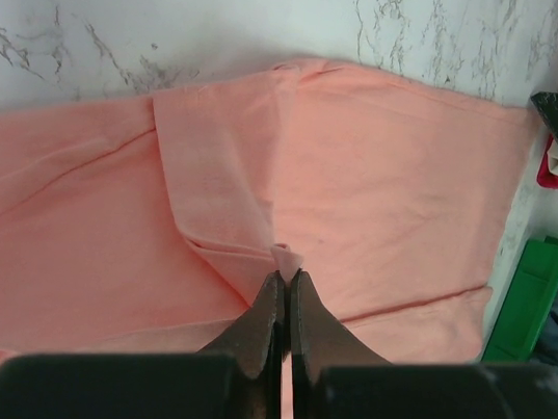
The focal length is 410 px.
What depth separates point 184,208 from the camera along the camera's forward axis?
238mm

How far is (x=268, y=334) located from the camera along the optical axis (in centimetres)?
8.5

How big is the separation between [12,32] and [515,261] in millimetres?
638

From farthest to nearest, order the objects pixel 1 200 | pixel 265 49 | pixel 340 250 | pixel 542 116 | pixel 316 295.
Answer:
pixel 542 116 > pixel 340 250 > pixel 265 49 > pixel 1 200 > pixel 316 295

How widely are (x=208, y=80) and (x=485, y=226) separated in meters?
0.402

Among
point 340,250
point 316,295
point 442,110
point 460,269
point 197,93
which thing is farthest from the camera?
point 460,269

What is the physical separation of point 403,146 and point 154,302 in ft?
0.813

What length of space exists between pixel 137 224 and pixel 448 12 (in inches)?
12.05

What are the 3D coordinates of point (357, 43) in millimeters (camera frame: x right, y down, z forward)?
(58, -121, 300)

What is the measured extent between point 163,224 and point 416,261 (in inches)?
11.34

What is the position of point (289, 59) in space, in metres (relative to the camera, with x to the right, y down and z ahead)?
(0.007, -0.098, 0.271)

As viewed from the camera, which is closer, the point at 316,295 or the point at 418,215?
the point at 316,295

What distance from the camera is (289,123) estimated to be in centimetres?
27.9

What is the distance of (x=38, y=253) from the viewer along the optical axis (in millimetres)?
211

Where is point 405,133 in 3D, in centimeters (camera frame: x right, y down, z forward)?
(11.2, -6.7, 35.8)

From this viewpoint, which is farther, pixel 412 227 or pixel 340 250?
pixel 412 227

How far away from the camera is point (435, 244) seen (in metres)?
0.441

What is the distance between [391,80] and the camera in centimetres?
32.9

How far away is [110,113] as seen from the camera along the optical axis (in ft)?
0.705

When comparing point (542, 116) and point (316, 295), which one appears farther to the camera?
point (542, 116)

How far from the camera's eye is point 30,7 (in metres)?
0.188

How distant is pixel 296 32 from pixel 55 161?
0.541 feet

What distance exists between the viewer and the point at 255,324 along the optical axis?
3.55 inches
